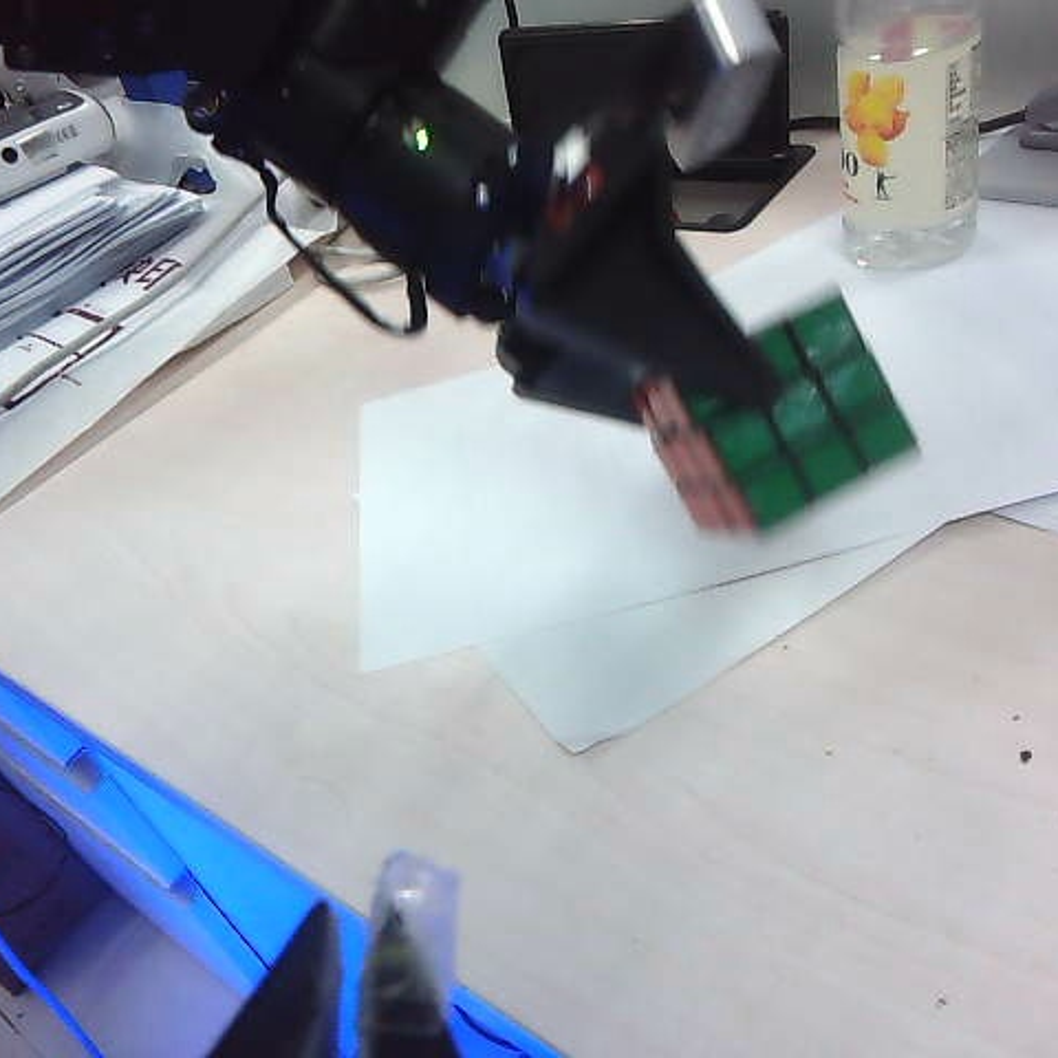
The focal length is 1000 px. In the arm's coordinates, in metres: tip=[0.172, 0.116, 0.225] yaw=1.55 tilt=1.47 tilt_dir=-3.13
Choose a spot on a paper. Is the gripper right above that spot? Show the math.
Paper: at (594, 677)
Spot straight below the gripper: below the picture
Gap right in the picture: about 0.008 m
Gap up in the picture: about 0.216 m
Picture right, in the arm's axes = (cos(yaw), sin(yaw)) = (cos(1.55), sin(1.55)) = (0.021, 1.000)
Picture up, in the arm's axes = (-sin(yaw), cos(yaw)) = (-1.000, 0.021)
Move = gap right * picture right + gap up * picture up = 0.008 * (0.021, 1.000) + 0.216 * (-1.000, 0.021) = (-0.216, 0.013) m
Goal = tip + move = (0.172, 0.116) + (-0.216, 0.013) = (-0.044, 0.129) m
Length of the move = sqrt((-0.216)^2 + 0.013^2) = 0.216 m
Lined up (within 0.02 m)? 0.216 >= 0.02, so no
